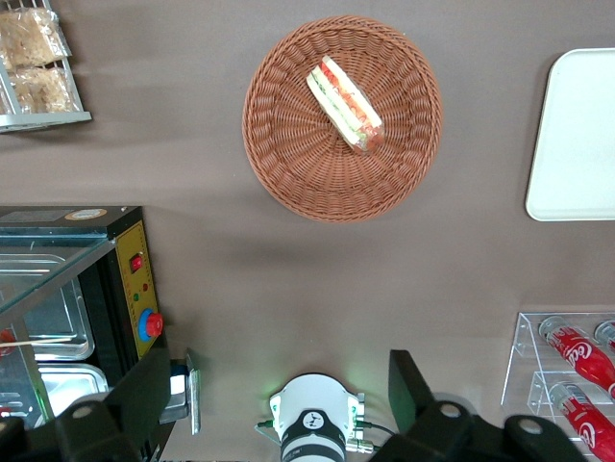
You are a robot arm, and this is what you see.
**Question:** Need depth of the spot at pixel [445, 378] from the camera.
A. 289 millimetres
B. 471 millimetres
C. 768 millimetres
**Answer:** C.

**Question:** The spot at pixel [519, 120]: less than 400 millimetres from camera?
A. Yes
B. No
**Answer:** B.

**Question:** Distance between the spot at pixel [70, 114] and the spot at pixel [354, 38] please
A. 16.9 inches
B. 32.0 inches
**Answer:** A.

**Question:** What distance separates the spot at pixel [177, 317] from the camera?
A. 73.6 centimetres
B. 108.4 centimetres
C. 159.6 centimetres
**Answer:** A.

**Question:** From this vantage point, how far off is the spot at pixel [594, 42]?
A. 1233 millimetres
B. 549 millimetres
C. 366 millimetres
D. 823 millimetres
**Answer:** B.

